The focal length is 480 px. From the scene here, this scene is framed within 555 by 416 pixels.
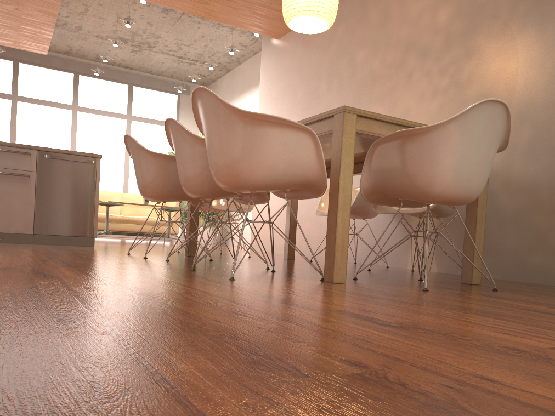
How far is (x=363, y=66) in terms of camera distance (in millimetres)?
4952

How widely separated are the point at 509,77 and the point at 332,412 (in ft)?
11.7

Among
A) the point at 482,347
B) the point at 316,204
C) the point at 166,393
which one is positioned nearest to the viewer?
the point at 166,393

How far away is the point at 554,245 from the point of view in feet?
10.1

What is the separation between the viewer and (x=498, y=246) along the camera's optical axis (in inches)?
135

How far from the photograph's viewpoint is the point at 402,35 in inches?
177

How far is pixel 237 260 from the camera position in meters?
3.84

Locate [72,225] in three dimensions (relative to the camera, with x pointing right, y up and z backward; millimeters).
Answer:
(-1948, -167, -4580)

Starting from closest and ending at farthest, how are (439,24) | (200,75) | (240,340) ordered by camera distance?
(240,340) < (439,24) < (200,75)

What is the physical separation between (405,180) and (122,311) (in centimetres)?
160

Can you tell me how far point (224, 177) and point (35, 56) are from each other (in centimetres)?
842

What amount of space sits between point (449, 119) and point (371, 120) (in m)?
0.36

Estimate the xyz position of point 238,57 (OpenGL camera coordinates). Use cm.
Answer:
(-71, 269, -901)

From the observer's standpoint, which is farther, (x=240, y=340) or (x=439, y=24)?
(x=439, y=24)

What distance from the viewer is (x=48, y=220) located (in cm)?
448

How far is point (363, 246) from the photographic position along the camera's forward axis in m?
4.68

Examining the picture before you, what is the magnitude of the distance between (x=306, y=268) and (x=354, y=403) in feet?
8.77

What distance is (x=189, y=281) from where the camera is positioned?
189 centimetres

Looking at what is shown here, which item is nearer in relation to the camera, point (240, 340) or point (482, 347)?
point (240, 340)

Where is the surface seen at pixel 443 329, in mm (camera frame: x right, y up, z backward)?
(392, -286, -1121)

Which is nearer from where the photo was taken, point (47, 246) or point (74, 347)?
point (74, 347)

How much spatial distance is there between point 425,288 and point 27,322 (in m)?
1.66

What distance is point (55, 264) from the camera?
2317 mm
